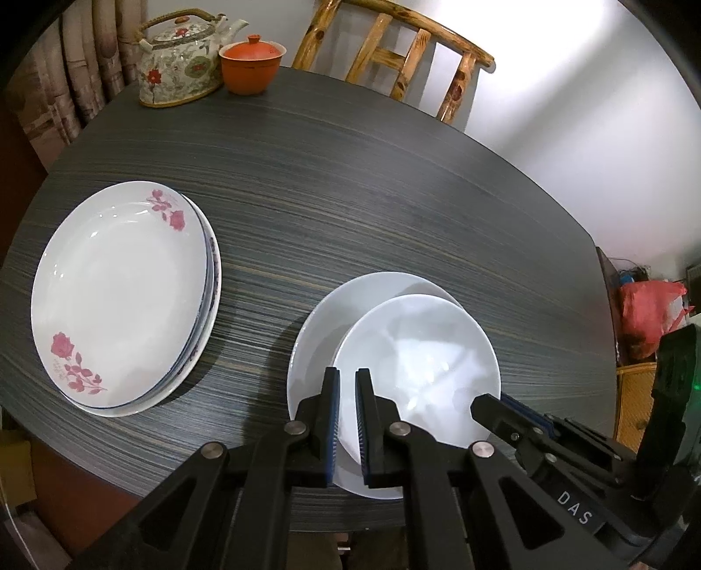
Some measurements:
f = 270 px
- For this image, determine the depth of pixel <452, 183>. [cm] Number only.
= 33.2
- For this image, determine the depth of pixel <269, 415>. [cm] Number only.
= 18.2
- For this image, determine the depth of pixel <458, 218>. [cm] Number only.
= 31.1
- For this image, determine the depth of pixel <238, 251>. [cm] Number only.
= 21.1
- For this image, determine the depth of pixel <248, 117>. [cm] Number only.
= 25.9
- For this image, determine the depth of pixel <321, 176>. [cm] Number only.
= 26.1
